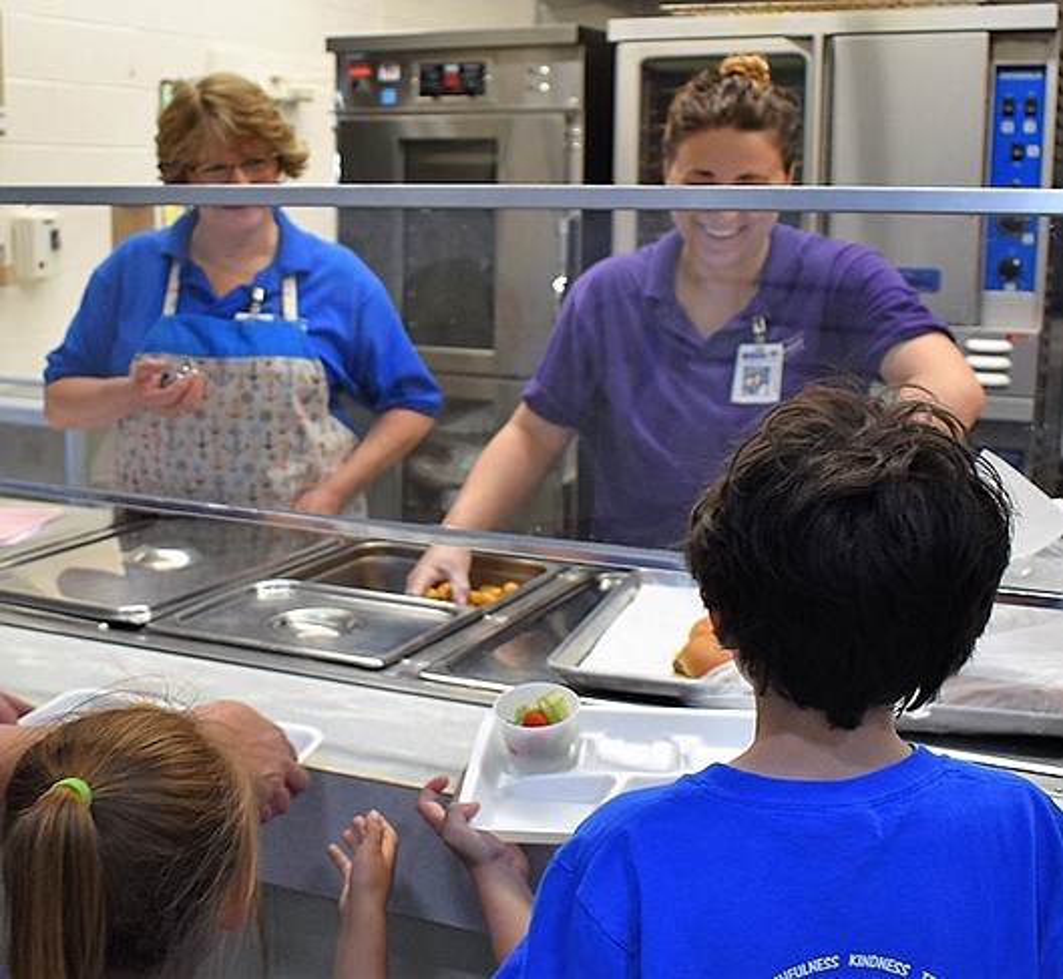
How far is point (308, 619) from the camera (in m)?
1.526
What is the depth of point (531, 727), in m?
1.118
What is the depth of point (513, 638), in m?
1.468
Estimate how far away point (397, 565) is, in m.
1.748
